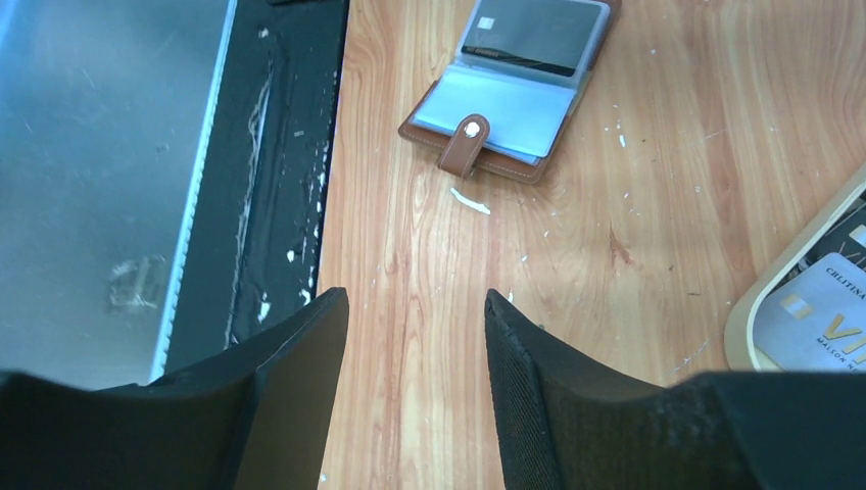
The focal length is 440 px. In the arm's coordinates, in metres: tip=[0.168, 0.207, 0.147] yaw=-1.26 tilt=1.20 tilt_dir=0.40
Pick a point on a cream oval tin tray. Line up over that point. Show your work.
Cream oval tin tray: at (747, 359)
Spot straight below the gripper: (470, 341)
Error right in the image: about 0.135 m
Error up in the image: about -0.016 m
Image right, in the arm's axes = (cos(yaw), sin(yaw)) = (cos(-1.26), sin(-1.26)) = (0.306, -0.952)
Image up, in the arm's axes = (-sin(yaw), cos(yaw)) = (0.952, 0.306)
Move = error right * image right + error up * image up = 0.135 * (0.306, -0.952) + (-0.016) * (0.952, 0.306) = (0.026, -0.133) m
New position = tip + move = (0.168, 0.207) + (0.026, -0.133) = (0.194, 0.074) m
Length of the move = sqrt(0.026^2 + (-0.133)^2) = 0.136 m
Lined up already (within 0.02 m)? 0.136 >= 0.02, so no
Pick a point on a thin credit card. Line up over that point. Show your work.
Thin credit card: at (810, 319)
Spot straight below the gripper: (470, 341)
Error right in the image: about 0.170 m
Error up in the image: about 0.004 m
Image right, in the arm's axes = (cos(yaw), sin(yaw)) = (cos(-1.26), sin(-1.26)) = (0.306, -0.952)
Image up, in the arm's axes = (-sin(yaw), cos(yaw)) = (0.952, 0.306)
Move = error right * image right + error up * image up = 0.170 * (0.306, -0.952) + 0.004 * (0.952, 0.306) = (0.056, -0.161) m
New position = tip + move = (0.168, 0.207) + (0.056, -0.161) = (0.224, 0.046) m
Length of the move = sqrt(0.056^2 + (-0.161)^2) = 0.170 m
Lined up already (within 0.02 m)? 0.170 >= 0.02, so no
